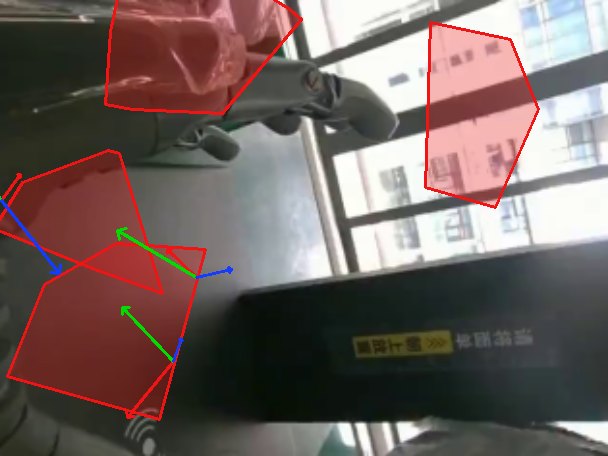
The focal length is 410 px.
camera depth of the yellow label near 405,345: 14 in
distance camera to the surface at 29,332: 8 in
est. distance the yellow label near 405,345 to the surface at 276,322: 5 in
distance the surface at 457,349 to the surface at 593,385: 4 in
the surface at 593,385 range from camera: 12 in
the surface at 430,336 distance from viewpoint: 14 in
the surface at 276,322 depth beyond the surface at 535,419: 4 in
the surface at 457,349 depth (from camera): 13 in
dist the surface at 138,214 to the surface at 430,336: 10 in
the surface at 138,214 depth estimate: 12 in
